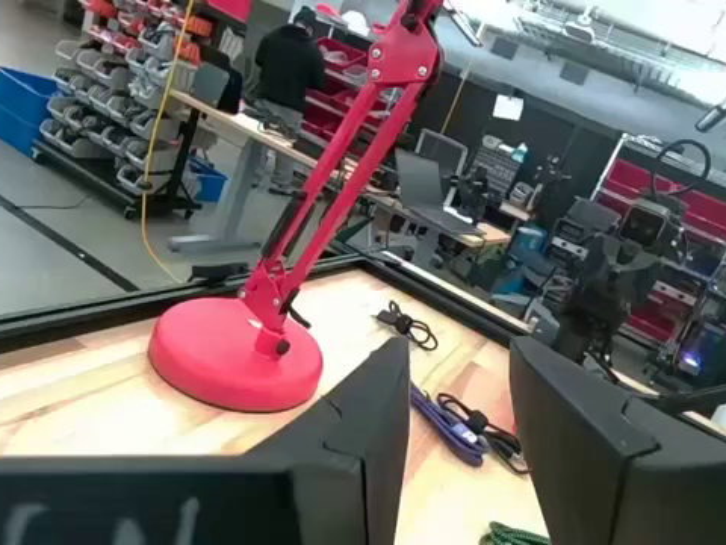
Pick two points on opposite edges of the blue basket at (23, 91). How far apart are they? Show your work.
Physical span ≈ 45.1 cm
Opposite edges: (8, 142), (26, 73)
Span in pixels = √((26 - 8)² + (142 - 73)²) = 71 px
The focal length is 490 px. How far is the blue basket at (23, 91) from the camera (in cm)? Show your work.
Depth = focal length × physical span / span in pixels = 490 × 45.1 / 71 = 311.3 cm
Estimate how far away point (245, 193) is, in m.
3.018
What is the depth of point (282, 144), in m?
2.318
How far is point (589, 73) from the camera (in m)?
4.759
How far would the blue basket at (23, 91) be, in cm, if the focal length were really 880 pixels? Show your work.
Depth = focal length × physical span / span in pixels = 880 × 45.1 / 71 = 559.0 cm
